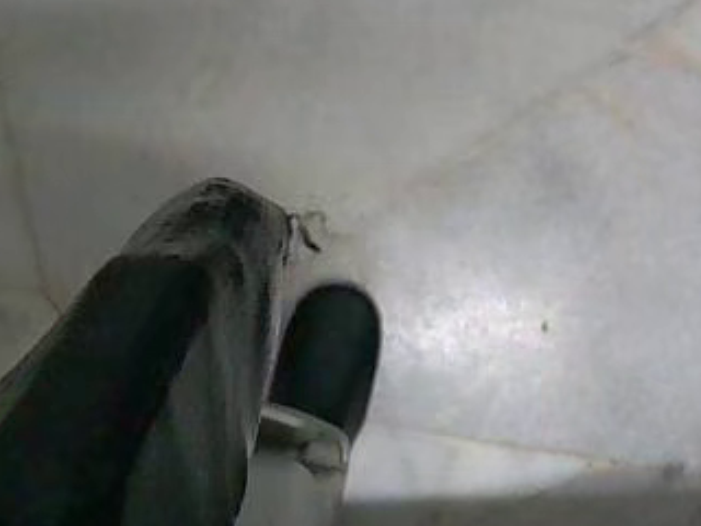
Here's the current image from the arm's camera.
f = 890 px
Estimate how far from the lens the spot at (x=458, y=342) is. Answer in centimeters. 64.3 cm
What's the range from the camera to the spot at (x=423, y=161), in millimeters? 626 mm
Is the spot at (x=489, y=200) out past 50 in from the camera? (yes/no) no
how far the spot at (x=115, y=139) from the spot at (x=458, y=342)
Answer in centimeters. 27.8 cm
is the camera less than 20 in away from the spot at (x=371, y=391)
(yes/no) no
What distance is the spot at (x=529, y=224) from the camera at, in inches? 24.8 in
